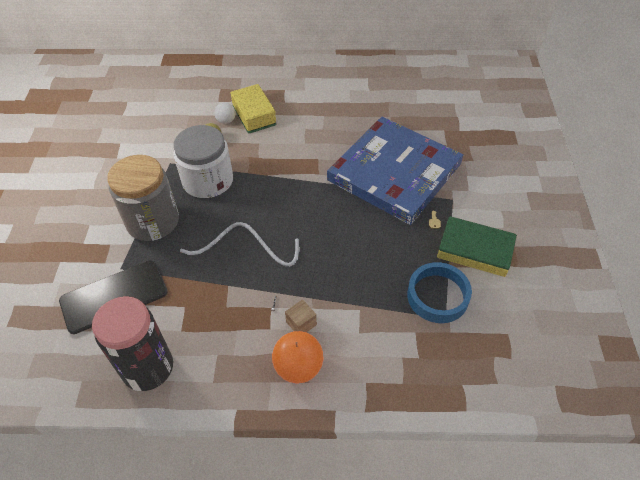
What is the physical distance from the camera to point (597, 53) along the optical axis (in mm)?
2539

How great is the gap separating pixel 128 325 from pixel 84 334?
7.48 inches

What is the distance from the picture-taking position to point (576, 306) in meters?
0.865

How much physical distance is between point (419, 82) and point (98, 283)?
0.729 meters

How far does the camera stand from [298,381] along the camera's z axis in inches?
30.16

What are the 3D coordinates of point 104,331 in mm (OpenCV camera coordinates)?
(-257, 109, 692)

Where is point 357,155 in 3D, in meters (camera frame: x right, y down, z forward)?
(0.066, -0.149, 1.022)

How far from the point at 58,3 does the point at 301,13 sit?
19.46 inches

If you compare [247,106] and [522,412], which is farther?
[247,106]

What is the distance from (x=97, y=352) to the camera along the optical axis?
827 millimetres

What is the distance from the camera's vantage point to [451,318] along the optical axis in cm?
84.2

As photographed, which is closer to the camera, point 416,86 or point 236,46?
point 416,86

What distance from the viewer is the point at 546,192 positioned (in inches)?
39.41

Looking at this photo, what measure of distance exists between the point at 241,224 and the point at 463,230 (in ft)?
1.179

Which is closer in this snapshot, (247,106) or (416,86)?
(247,106)

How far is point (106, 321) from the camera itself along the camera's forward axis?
700 millimetres

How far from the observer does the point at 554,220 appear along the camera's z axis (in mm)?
964
